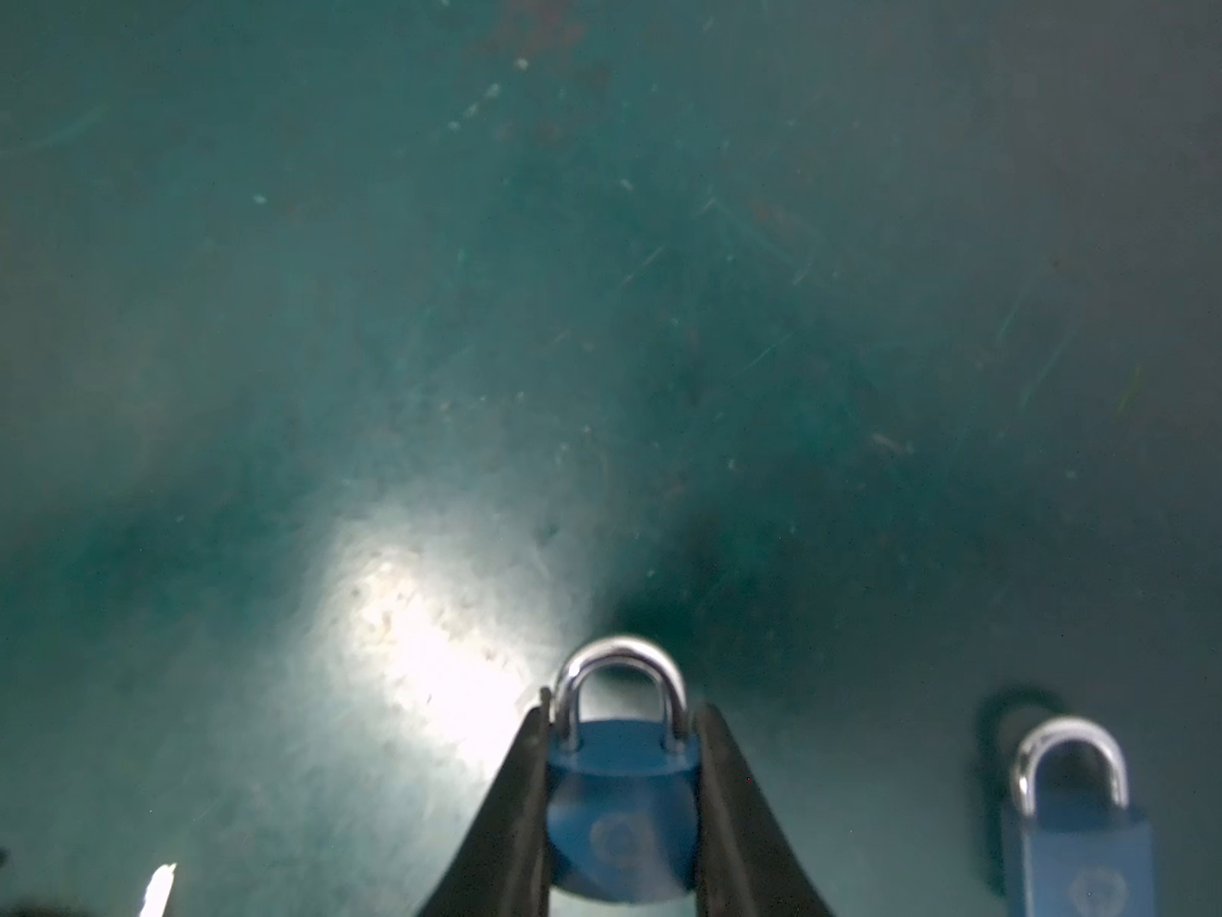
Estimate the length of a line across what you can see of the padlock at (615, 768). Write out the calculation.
Actual size ≈ 2.2 cm
Opposite edges: (547, 768), (698, 770)
Size in pixels = sqrt((698 - 547)^2 + (770 - 768)^2) = 151 px
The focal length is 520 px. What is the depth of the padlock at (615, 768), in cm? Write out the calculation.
Depth = focal length * actual size / size in pixels = 520 * 2.2 / 151 = 7.6 cm
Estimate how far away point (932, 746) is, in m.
0.109
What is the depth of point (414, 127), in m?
0.108
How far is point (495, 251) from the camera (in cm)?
10.9
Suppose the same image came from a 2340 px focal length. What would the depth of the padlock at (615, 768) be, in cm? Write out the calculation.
Depth = focal length * actual size / size in pixels = 2340 * 2.2 / 151 = 34.1 cm
